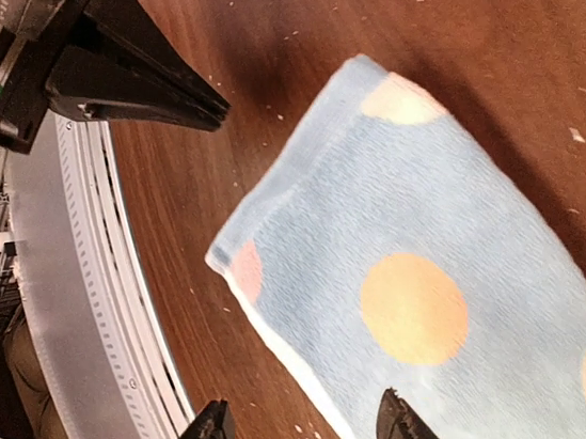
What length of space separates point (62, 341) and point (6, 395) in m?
0.546

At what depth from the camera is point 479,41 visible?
119mm

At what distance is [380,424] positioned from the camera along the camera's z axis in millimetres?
83

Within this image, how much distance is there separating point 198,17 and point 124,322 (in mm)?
261

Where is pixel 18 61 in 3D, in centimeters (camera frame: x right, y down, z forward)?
(-9.8, -5.6, 9.5)

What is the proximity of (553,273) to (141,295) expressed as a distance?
0.281 m

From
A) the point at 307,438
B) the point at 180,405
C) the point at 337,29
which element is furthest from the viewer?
the point at 180,405

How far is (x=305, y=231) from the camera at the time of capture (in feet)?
0.499

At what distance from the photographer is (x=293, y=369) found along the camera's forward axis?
0.165 metres

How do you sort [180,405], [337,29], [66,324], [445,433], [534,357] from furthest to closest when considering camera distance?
[66,324], [180,405], [337,29], [445,433], [534,357]

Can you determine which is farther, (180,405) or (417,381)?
(180,405)

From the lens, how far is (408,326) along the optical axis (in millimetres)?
132

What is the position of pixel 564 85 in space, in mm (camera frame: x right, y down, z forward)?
(101, -50, 102)

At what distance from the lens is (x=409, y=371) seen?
132mm

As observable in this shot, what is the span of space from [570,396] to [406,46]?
15.5 cm

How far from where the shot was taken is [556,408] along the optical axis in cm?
9.7

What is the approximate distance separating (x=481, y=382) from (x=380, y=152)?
0.095 m

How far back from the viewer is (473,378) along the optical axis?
11.5 cm

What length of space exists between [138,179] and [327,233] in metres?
0.181

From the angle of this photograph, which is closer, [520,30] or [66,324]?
[520,30]

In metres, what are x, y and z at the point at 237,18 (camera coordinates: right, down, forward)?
(-0.034, -0.120, 0.192)

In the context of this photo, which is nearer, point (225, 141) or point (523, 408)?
point (523, 408)

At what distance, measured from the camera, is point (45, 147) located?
411 millimetres
